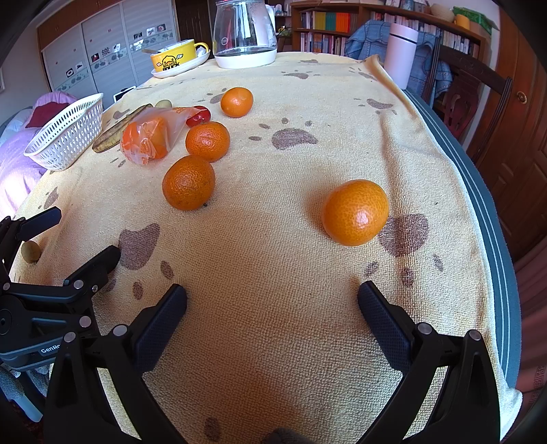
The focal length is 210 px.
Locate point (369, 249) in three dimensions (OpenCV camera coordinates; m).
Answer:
(0.062, 0.015, 0.122)

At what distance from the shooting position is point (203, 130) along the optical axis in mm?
157

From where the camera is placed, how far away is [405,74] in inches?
11.89

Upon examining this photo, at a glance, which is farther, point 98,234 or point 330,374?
point 98,234

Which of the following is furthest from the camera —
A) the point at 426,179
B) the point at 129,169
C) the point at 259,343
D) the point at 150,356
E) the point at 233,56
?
the point at 233,56

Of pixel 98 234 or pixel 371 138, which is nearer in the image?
pixel 98 234

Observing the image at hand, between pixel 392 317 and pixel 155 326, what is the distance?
0.320ft

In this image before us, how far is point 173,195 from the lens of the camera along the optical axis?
12.7cm

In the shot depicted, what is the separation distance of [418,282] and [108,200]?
26.0 cm

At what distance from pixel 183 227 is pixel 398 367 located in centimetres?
14.6

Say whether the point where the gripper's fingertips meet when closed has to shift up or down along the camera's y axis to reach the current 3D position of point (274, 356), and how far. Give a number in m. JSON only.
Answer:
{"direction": "down", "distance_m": 0.027}

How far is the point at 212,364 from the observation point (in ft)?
0.279

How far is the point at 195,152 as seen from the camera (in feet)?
0.536

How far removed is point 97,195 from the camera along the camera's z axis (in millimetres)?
164

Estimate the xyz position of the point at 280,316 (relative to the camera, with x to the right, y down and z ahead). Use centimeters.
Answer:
(0.5, 4.6, 10.0)

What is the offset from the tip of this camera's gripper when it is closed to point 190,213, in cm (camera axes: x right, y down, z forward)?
(-6.0, -4.5, 1.5)

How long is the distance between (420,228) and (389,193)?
0.042m

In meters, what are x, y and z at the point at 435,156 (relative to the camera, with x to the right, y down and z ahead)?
(0.176, -0.074, 0.166)

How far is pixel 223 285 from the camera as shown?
0.111m

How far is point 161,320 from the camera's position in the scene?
7.6cm

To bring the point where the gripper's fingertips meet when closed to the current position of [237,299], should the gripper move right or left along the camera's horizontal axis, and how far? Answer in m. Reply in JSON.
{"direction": "left", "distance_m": 0.019}

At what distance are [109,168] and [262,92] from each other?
0.238 m

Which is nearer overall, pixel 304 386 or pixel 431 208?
pixel 304 386

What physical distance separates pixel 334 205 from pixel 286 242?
0.036 m

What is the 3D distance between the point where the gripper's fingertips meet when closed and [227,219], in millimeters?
52

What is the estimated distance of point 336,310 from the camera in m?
0.100

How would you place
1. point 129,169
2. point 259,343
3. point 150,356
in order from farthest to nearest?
point 129,169
point 259,343
point 150,356
